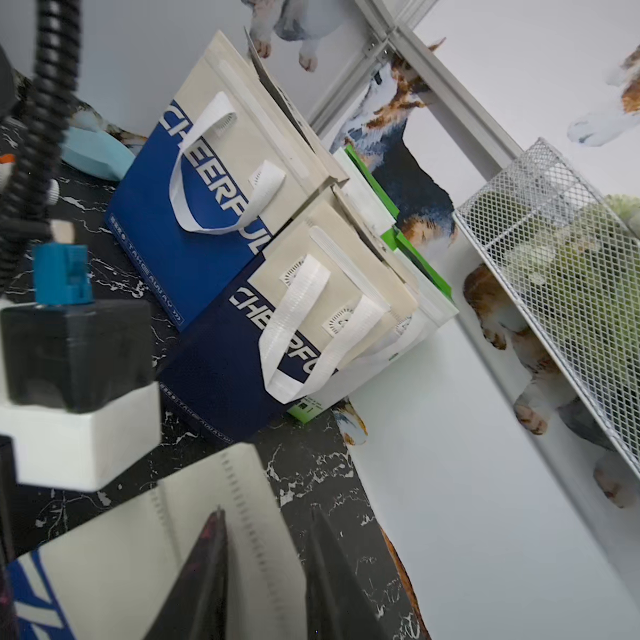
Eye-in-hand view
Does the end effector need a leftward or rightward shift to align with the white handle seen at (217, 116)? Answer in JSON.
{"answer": "left"}
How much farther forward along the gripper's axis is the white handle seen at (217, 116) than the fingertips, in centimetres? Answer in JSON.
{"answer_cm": 36.9}
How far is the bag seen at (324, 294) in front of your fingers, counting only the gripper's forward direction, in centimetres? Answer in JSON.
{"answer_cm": 22.1}
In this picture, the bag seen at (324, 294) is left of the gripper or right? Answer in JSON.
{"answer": "right"}
